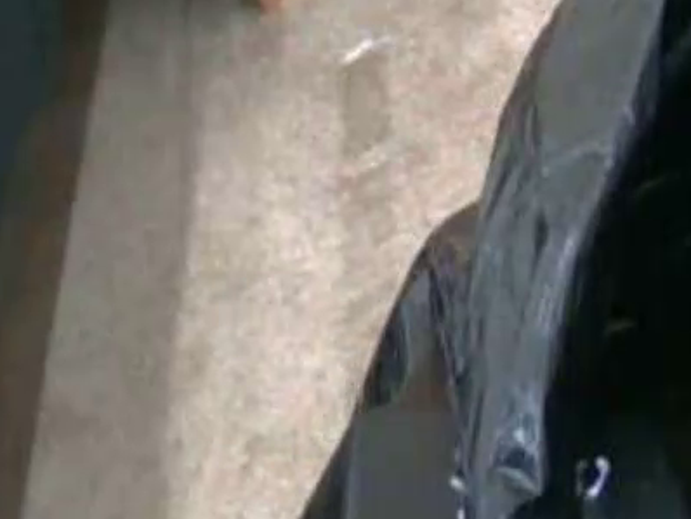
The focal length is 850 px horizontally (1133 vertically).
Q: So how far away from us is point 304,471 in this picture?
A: The camera is 62.3 cm from point 304,471.
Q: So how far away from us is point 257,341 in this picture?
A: The camera is 71.0 cm from point 257,341.
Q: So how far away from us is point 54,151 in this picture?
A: The camera is 98.4 cm from point 54,151.
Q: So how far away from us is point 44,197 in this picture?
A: The camera is 94.5 cm from point 44,197.
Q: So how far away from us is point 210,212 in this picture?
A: The camera is 82.3 cm from point 210,212.
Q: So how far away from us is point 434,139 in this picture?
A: The camera is 75.5 cm from point 434,139.
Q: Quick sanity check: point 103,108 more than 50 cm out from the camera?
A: yes
